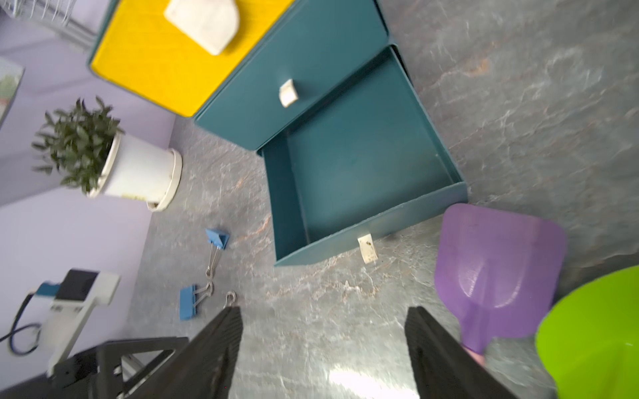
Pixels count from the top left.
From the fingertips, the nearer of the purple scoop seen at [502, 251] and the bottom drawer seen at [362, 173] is the purple scoop.
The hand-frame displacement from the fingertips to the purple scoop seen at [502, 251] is 0.133 m right, 0.022 m down and 0.069 m forward.
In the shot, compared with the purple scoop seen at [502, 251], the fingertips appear lower.
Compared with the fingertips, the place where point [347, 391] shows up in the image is lower.
